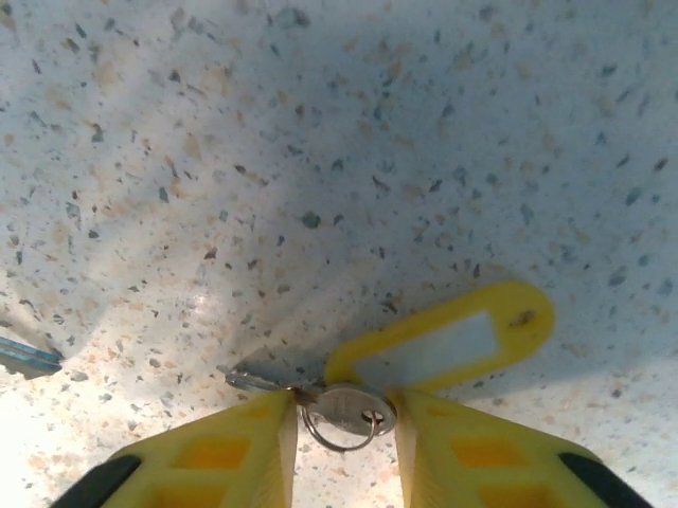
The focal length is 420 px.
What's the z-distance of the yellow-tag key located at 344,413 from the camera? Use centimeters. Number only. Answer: 9.2
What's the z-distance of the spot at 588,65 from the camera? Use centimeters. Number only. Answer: 7.2
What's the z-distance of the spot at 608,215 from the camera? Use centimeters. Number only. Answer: 7.9
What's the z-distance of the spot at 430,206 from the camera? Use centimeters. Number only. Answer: 8.1
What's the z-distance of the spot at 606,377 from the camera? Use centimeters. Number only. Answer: 9.0
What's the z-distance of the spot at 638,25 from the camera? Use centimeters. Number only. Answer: 6.9
